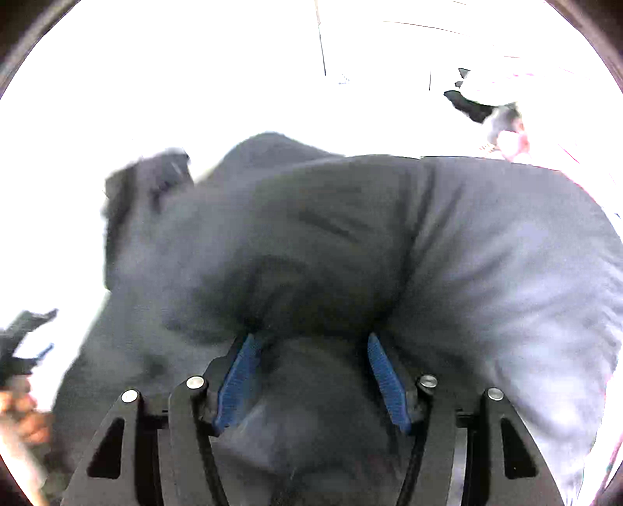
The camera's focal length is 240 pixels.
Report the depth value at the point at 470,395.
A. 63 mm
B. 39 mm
A.
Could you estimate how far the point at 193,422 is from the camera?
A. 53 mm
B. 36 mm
A.
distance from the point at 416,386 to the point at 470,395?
23 mm
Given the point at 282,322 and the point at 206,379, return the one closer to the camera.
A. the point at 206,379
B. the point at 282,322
A.
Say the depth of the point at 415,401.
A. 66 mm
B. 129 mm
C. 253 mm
A.
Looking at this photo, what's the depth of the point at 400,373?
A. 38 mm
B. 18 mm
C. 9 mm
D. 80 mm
D.
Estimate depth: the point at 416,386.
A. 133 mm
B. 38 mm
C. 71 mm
C.
